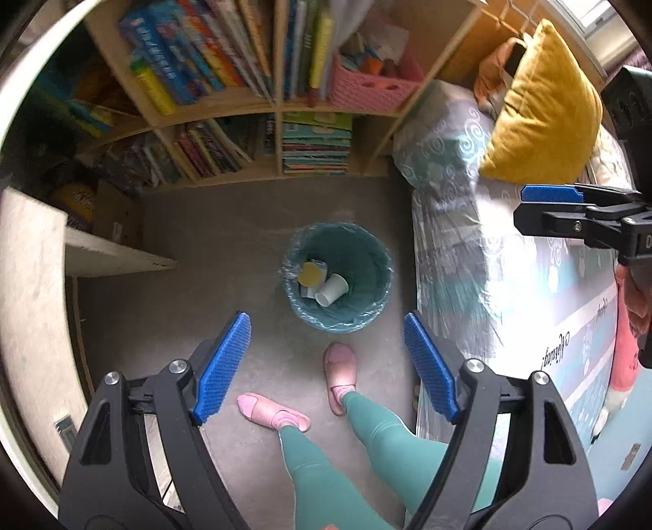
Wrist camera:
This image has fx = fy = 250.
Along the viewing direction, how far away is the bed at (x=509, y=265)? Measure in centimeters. 42.5 centimeters.
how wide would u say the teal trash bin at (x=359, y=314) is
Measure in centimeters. roughly 24.0 centimeters
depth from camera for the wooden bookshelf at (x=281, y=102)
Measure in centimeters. It's roughly 44.4 centimeters from the lens.
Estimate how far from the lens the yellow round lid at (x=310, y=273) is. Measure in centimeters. The yellow round lid at (x=310, y=273) sits about 72.3 centimeters away.
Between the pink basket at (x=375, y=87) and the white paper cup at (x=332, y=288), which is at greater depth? The white paper cup, by depth.
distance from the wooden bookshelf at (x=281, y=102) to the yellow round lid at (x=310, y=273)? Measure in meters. It comes to 0.463 meters.
